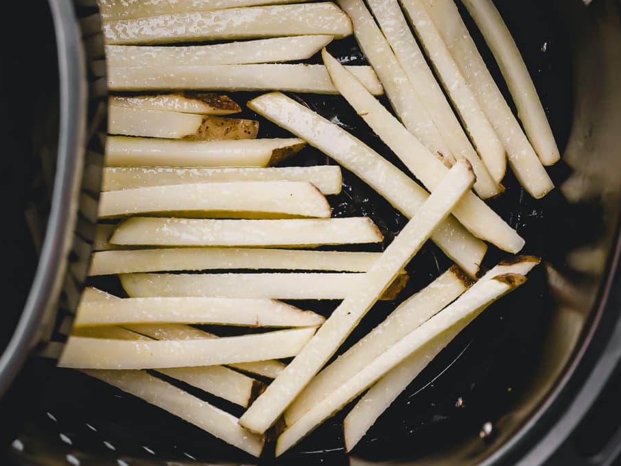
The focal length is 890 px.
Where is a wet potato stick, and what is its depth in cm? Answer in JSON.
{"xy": [358, 302], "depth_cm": 29.1}
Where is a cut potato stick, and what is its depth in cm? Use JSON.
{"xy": [229, 260], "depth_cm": 30.3}
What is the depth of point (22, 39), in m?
0.243
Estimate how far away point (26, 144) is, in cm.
24.0
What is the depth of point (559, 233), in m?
0.318
